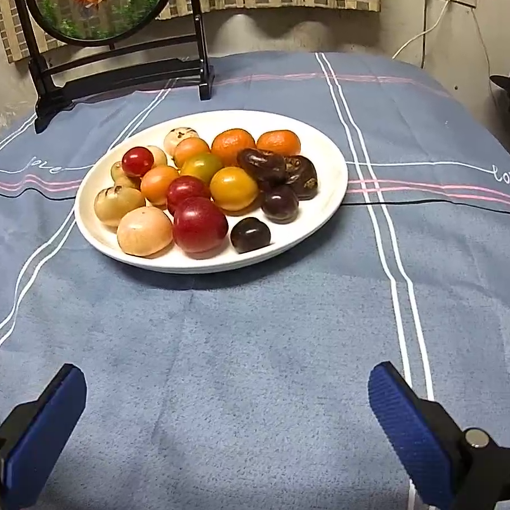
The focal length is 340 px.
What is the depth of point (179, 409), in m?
0.191
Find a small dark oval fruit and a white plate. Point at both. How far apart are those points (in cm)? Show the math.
Small dark oval fruit: at (250, 233), depth ≈ 25.0 cm
White plate: at (310, 140), depth ≈ 33.6 cm
Difference in the image plane ≈ 12.9 cm
Depth difference = 33.6 - 25.0 = 8.6 cm
Total distance = √(difference in the image plane² + depth difference²) = √(12.9² + 8.6²) = 15.5 cm
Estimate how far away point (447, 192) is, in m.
0.282
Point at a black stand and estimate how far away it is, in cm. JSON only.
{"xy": [55, 99], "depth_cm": 58.6}
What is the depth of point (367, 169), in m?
0.323
